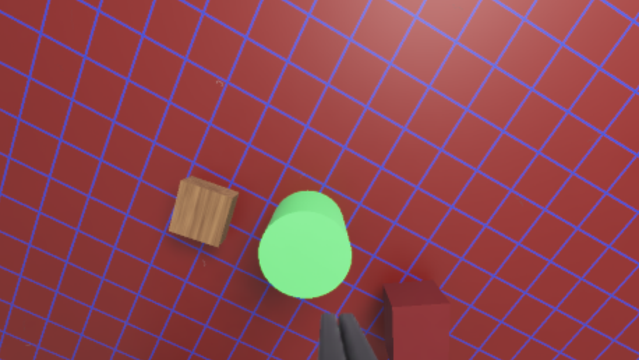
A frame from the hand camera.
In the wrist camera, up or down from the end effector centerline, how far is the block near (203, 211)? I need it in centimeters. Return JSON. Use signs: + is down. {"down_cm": -0.5}
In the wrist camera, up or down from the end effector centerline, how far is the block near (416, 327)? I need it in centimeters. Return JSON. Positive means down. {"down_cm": 6.7}
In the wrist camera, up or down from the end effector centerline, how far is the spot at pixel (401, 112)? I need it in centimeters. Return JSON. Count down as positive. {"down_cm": -6.5}
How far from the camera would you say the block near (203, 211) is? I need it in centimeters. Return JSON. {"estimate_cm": 21.9}
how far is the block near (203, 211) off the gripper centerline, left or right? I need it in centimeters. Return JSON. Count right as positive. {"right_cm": -7.6}
